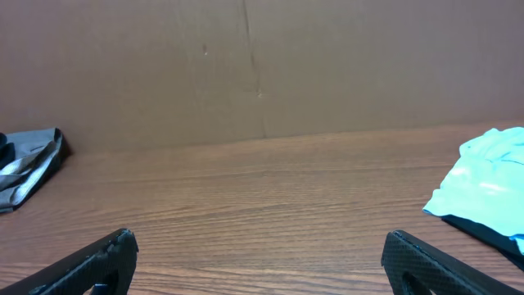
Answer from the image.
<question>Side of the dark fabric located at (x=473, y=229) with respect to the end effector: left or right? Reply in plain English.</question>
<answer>With the gripper as reference, the dark fabric located at (x=473, y=229) sits to the right.</answer>
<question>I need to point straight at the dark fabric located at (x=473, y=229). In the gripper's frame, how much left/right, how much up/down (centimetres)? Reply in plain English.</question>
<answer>Aligning the claw with the dark fabric located at (x=473, y=229) in the gripper's frame takes 24.3 centimetres to the right and 13.9 centimetres down.</answer>
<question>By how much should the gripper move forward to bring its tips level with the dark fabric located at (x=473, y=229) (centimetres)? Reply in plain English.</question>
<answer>Depth-wise, along the approach, the dark fabric located at (x=473, y=229) lies in front of the fingers by 16.4 centimetres.</answer>
